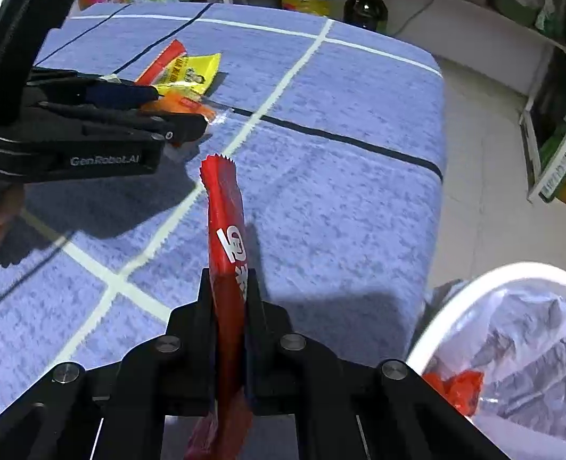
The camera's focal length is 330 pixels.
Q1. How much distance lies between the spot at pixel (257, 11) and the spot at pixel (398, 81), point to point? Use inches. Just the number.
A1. 8.2

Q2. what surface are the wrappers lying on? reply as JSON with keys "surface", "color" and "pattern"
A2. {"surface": "cloth-covered table", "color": "blue", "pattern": "white and dark crossing lines"}

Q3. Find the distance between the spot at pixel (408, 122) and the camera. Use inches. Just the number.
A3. 9.2

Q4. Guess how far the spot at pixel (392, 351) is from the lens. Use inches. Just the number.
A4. 5.7

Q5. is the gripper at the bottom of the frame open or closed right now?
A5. It's closed, with its jaws pinched on a thin red wrapper.

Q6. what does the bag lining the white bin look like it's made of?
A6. It looks like thin, translucent plastic.

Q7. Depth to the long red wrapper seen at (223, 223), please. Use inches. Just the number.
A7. 4.2

